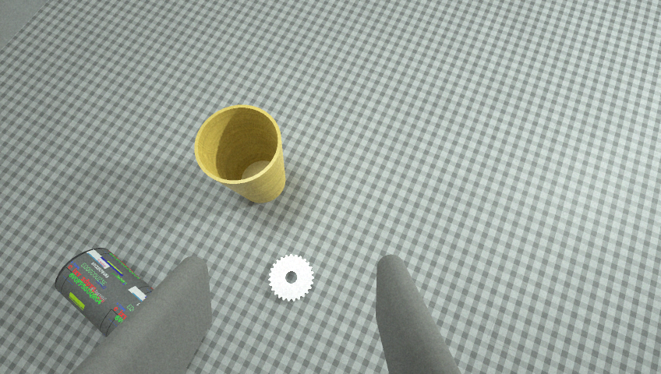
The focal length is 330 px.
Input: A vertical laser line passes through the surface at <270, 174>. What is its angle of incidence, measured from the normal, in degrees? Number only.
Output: 84
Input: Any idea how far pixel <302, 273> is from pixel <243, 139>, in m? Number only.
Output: 0.152
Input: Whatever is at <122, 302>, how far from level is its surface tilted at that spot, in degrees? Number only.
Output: 23
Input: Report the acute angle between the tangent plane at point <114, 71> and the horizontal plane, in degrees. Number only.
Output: 0
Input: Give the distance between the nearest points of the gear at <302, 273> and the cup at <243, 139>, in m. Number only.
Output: 0.064
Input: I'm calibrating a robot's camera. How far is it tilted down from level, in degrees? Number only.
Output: 71
